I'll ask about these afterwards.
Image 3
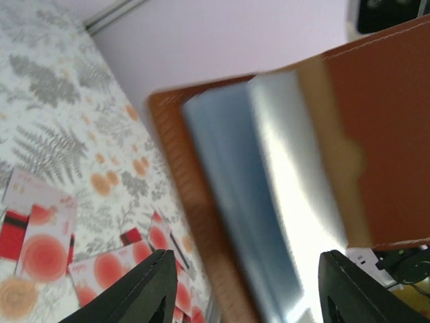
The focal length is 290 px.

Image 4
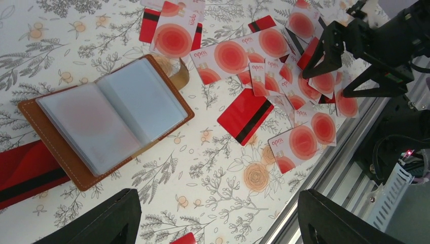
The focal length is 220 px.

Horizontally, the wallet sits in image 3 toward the right.
